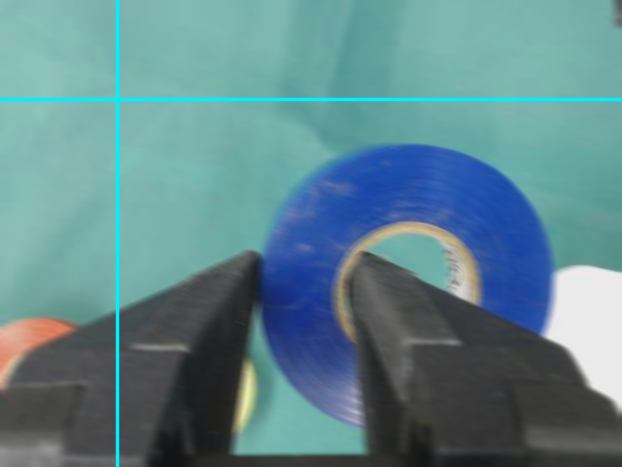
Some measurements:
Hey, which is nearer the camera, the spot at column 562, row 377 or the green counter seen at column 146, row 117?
spot at column 562, row 377
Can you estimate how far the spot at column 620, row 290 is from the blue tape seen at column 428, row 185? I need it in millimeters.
333
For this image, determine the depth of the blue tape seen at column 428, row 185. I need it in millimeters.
136
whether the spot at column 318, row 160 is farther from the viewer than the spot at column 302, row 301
yes
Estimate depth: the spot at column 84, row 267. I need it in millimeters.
377
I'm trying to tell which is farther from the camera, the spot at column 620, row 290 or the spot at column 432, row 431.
spot at column 620, row 290
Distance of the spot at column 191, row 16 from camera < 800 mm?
yes
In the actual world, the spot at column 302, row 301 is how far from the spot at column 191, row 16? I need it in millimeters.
298
